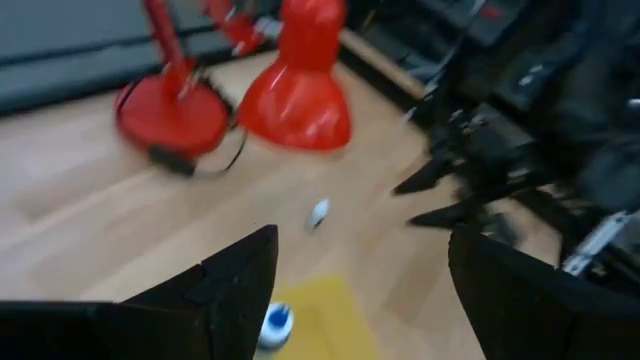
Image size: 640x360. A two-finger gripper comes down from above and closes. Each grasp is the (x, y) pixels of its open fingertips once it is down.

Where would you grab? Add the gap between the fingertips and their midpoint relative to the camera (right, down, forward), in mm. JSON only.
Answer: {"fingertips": [[304, 210], [328, 226]], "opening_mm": 39, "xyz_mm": [-10, 47, 443]}

